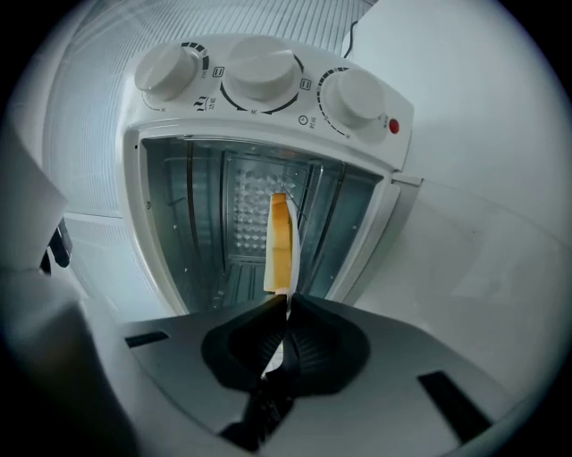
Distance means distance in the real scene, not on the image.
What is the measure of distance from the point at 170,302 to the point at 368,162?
287 mm

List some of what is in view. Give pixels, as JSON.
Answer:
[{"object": "plate", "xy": [294, 245]}]

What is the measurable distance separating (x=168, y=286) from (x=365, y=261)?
250 mm

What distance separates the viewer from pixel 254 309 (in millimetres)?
72

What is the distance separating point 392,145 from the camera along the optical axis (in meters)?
0.08

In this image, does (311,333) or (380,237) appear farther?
(380,237)

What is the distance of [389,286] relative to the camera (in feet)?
0.36

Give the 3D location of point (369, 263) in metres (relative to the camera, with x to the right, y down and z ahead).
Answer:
(0.092, 0.041, 0.135)

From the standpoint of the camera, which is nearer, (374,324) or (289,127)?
(374,324)

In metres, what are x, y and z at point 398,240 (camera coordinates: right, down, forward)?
(0.107, 0.013, 0.109)

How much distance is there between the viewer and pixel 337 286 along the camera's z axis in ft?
0.51

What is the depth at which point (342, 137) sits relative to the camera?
7.6cm

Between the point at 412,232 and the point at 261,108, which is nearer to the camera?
the point at 261,108

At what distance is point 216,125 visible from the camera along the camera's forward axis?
72 mm

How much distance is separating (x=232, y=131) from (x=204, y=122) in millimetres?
21

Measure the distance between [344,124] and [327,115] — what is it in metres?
0.01

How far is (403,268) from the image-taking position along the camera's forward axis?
100 millimetres

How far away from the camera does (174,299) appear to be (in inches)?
5.92
